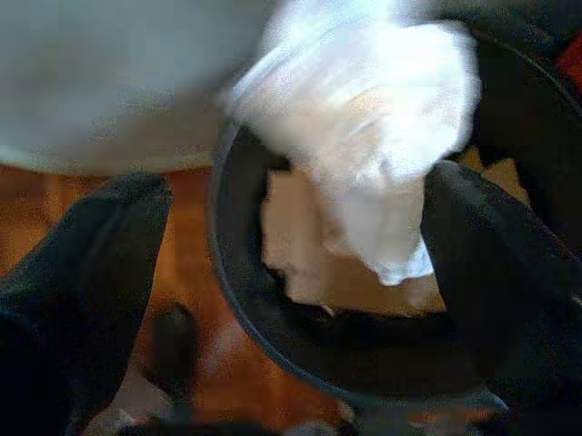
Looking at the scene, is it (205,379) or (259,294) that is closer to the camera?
(259,294)

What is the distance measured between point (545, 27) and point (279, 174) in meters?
0.24

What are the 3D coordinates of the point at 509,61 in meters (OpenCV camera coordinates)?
(0.154, -0.106, 0.249)

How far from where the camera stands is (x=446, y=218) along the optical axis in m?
0.08

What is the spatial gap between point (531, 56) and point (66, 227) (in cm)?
28.6

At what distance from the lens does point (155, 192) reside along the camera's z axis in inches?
3.41

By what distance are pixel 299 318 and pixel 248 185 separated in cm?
13.4

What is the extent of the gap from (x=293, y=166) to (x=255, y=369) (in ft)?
1.11

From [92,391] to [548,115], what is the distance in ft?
1.00

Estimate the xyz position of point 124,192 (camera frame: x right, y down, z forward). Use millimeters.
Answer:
(-35, -5, 77)

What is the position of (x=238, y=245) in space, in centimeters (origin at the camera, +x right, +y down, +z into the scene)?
(-4.4, 2.9, 33.2)

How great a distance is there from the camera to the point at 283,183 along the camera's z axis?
0.38 metres

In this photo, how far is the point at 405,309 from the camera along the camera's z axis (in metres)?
0.35

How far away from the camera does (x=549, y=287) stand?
57 millimetres

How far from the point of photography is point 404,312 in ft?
1.17

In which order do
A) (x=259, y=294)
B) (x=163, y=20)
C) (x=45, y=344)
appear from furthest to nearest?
1. (x=259, y=294)
2. (x=163, y=20)
3. (x=45, y=344)

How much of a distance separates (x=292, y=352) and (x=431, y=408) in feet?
0.36

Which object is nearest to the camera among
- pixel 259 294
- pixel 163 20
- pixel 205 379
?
pixel 163 20

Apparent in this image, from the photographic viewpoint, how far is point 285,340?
1.010 ft

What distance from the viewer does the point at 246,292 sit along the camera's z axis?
316mm

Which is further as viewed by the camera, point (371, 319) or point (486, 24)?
point (371, 319)

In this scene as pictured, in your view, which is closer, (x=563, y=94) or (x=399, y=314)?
(x=563, y=94)

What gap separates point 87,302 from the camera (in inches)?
2.39
